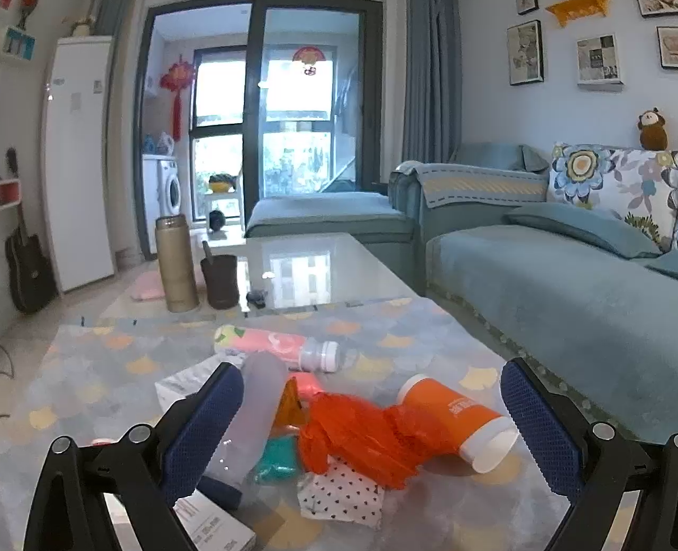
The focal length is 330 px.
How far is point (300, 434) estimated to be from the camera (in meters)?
0.26

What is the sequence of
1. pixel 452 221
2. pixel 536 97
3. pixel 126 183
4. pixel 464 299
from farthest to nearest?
pixel 126 183 → pixel 536 97 → pixel 452 221 → pixel 464 299

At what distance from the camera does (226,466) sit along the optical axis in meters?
0.22

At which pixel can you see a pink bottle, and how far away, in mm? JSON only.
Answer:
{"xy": [272, 343], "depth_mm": 404}

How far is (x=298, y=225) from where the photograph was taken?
4.250 ft

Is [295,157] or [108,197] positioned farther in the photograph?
[295,157]

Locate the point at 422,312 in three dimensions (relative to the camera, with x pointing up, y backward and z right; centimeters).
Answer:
(-6.7, -56.7, 14.9)

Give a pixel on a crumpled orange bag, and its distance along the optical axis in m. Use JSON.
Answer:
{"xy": [363, 439], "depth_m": 0.242}

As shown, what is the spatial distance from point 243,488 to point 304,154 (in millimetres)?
3723

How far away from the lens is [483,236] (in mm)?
1028

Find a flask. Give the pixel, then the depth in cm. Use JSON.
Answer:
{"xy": [176, 264], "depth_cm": 54.7}

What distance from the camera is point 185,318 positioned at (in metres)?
0.56

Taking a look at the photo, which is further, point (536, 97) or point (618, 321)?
point (536, 97)

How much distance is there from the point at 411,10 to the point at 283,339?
274.4 cm

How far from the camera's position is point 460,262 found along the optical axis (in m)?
1.03

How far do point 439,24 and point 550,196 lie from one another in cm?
190.5

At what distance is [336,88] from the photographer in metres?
3.25

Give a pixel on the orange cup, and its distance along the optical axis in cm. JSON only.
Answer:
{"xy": [452, 423], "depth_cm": 25.0}

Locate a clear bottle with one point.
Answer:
[254,415]

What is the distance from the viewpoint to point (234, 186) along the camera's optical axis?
3.28m

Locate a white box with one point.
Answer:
[213,539]

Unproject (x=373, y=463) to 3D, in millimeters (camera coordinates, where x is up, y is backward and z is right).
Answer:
(-151, -230, 25)

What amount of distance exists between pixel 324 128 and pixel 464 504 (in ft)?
12.55
